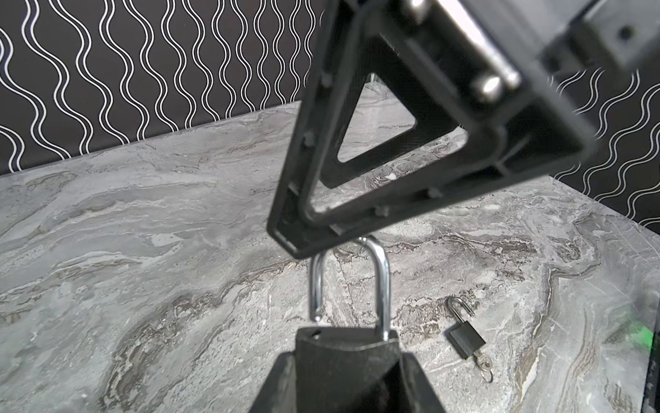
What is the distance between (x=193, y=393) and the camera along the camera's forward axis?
271mm

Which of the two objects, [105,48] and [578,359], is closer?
[578,359]

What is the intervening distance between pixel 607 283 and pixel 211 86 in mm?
730

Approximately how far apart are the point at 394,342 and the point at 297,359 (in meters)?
0.030

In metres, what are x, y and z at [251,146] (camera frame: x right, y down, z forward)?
(-0.139, -0.103, 0.548)

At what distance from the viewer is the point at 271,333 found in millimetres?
313

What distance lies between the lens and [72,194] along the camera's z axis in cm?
42.4

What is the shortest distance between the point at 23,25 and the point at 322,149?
0.550 metres

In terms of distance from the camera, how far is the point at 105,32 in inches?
18.14

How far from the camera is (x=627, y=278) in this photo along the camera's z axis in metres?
0.405

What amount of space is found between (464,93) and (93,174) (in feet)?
1.761

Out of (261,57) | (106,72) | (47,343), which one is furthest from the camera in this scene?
(261,57)

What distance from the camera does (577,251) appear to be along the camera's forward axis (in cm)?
43.3

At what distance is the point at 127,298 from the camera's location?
328 mm

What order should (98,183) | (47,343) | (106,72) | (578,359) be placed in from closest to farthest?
(47,343)
(578,359)
(98,183)
(106,72)

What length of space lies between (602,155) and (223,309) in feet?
2.304

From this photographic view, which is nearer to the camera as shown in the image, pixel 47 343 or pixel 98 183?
pixel 47 343

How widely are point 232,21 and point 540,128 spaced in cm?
62.7

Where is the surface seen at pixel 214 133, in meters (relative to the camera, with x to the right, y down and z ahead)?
(-0.209, -0.126, 0.564)

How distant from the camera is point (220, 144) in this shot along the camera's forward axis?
0.538 meters

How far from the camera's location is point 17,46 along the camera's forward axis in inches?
16.29

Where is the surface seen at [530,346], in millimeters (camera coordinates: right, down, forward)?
(231, 149, 325)
